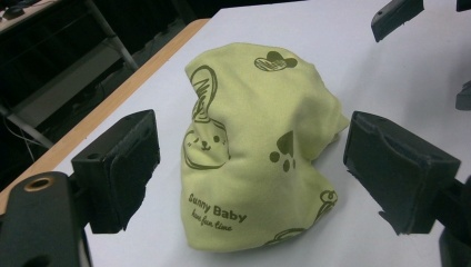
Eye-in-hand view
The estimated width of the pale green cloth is eleven centimetres.
